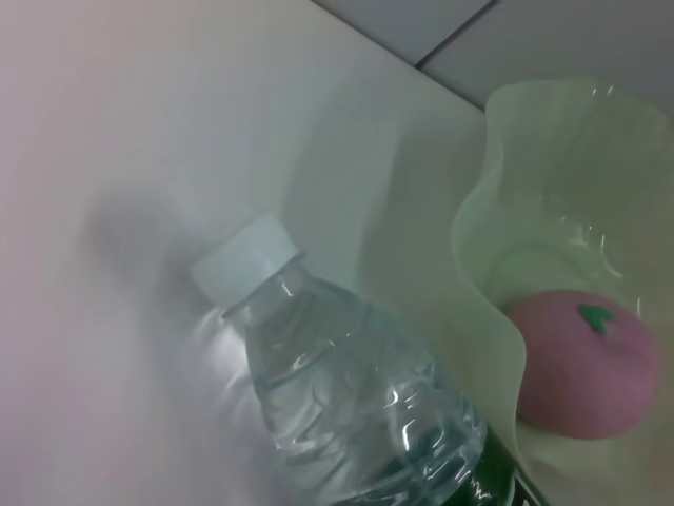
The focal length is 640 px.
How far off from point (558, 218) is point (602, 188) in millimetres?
26

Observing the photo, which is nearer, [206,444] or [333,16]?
[206,444]

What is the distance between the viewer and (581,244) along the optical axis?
13.51 inches

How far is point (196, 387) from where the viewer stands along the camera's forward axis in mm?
215

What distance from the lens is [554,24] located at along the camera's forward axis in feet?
0.94

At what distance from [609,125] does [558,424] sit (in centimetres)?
14.5

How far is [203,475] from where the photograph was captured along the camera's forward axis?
207mm

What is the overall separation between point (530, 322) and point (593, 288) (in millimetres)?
87

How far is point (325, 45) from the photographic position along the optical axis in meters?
0.29

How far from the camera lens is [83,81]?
0.23 metres

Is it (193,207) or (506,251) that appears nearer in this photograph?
(193,207)

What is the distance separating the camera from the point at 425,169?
0.999 feet

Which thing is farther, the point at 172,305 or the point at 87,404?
the point at 172,305

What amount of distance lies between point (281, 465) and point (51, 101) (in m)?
0.15

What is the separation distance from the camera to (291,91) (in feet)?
0.90

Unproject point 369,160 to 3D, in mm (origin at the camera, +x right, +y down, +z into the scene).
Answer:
(18, -43, 287)

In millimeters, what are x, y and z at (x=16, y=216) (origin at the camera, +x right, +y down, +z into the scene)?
(-98, -12, 202)

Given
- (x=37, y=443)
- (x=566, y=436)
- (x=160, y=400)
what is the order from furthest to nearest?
(x=566, y=436), (x=160, y=400), (x=37, y=443)

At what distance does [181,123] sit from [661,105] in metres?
0.23

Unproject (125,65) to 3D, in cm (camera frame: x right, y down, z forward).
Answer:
(-7.5, -7.0, 23.8)

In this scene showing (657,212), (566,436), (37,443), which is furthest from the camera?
(657,212)

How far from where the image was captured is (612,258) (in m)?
0.35

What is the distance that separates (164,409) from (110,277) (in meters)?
0.05
